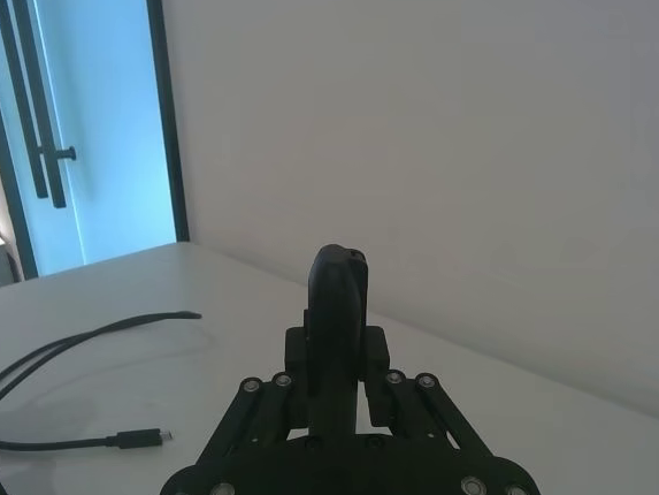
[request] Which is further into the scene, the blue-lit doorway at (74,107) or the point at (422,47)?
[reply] It's the blue-lit doorway at (74,107).
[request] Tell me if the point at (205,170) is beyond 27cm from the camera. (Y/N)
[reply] Y
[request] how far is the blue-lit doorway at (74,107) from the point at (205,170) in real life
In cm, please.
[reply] Best guess: 64.0cm.
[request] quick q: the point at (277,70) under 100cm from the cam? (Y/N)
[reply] Y
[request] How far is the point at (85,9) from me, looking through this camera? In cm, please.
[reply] About 92.4cm.
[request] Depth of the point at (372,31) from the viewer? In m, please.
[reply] It's about 0.429m away.
